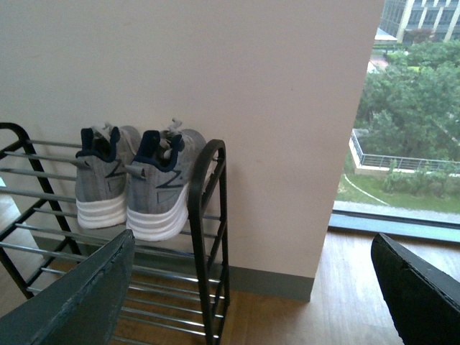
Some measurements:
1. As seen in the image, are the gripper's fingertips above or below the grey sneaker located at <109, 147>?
below
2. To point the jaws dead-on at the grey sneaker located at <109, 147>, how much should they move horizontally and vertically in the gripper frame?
0.202 meters to the left, 0.120 meters down
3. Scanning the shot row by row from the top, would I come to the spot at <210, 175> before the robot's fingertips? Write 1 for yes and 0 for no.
1
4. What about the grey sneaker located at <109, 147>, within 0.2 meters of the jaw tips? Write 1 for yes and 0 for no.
0
